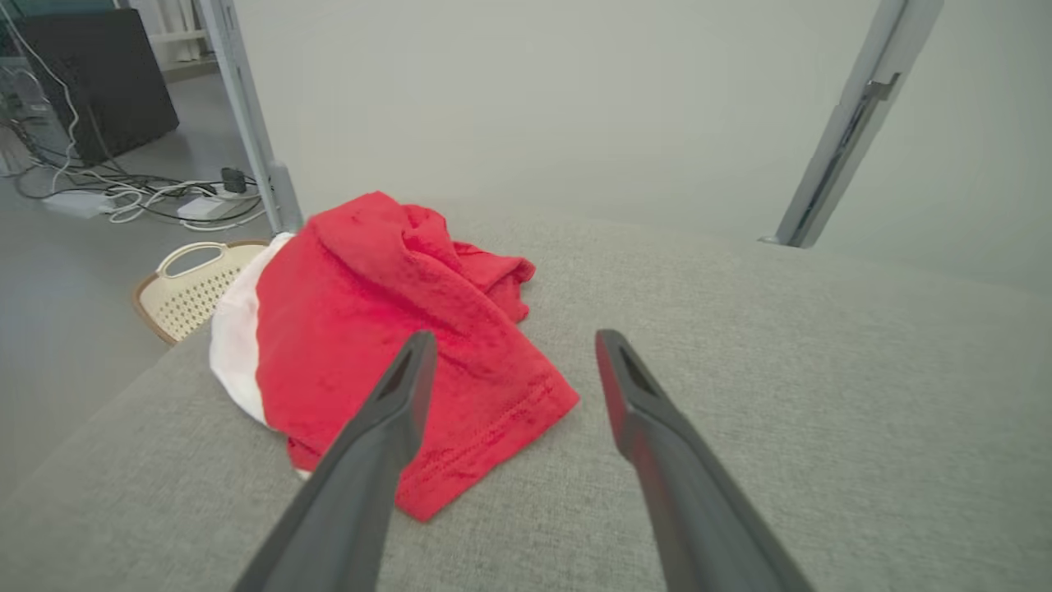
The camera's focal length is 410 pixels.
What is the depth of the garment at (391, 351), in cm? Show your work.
Physical size ~ 16.5 cm
Edges: (283, 433), (518, 257)
Apparent size = sqrt((518 - 283)**2 + (433 - 257)**2) = 294 px
Distance from the camera = focal length * physical size / apparent size = 410 * 16.5 / 294 = 23.0 cm
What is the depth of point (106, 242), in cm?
104.6
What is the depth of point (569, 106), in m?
0.652
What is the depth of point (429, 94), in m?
0.690
